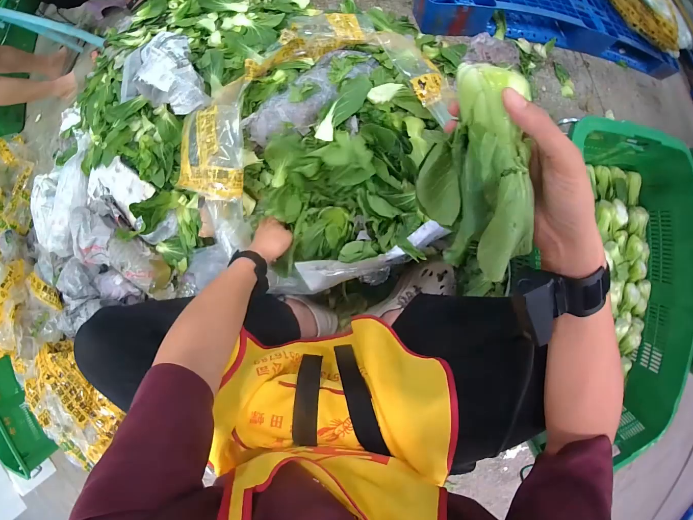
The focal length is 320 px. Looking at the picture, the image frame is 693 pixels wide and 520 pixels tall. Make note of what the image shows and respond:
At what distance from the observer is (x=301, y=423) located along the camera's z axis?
0.365 m

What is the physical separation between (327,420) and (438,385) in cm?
14.8

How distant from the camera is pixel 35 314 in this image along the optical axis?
66.7cm

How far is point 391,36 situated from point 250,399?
0.683 m

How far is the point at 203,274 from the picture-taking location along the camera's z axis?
22.86 inches

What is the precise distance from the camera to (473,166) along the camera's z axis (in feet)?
0.649

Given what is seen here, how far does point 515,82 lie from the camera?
16.6 centimetres

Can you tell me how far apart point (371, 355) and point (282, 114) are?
45.0 centimetres

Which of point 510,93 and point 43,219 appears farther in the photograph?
point 43,219

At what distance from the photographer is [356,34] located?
514 mm

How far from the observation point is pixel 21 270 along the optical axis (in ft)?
1.985

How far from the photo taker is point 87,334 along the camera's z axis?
0.350 metres

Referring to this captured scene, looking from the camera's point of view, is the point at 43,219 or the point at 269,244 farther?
the point at 43,219

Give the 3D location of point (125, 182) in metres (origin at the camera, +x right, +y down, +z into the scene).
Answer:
(-0.524, -0.197, 0.607)

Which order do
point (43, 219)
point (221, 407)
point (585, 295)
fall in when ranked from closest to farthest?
point (585, 295), point (221, 407), point (43, 219)

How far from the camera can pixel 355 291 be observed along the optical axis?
0.723 meters

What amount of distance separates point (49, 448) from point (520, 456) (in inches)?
70.80

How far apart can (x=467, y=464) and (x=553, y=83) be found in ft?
3.281

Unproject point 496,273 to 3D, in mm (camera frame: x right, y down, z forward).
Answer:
(109, 9, 209)

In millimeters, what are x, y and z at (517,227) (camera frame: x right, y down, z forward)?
(116, -23, 190)

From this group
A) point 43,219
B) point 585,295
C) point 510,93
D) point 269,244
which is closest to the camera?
point 510,93

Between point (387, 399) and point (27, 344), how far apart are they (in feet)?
3.765
